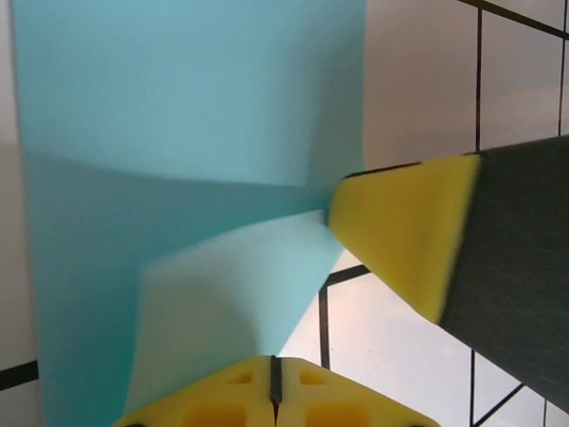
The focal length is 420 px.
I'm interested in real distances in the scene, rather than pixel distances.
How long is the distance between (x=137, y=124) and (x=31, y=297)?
42 millimetres

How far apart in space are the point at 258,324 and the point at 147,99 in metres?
0.066

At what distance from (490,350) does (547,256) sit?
21 millimetres

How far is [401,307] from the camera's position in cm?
16.1

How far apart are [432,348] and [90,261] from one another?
0.147 metres

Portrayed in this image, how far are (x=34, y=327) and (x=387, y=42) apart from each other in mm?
134

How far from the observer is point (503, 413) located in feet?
0.764

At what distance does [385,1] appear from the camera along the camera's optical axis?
14.3cm

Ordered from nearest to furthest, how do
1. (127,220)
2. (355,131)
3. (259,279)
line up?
(127,220), (259,279), (355,131)

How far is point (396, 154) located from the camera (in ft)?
0.502

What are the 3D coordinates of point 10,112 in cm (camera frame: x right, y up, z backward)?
(-5.1, 1.9, -7.6)

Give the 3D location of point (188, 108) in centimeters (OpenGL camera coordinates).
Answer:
(-2.3, 2.5, -9.9)

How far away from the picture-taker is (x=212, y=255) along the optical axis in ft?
0.349

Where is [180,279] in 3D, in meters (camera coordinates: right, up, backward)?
(-0.025, -0.016, -0.101)

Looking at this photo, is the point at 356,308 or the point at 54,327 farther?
the point at 356,308

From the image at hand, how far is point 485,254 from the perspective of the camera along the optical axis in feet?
0.271

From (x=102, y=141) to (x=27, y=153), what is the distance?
14mm

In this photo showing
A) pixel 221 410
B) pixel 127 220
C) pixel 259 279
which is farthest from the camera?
pixel 259 279

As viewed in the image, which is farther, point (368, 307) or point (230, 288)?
point (368, 307)

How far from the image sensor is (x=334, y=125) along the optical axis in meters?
0.132

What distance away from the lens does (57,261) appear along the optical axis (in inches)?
3.28

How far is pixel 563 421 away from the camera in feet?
0.993
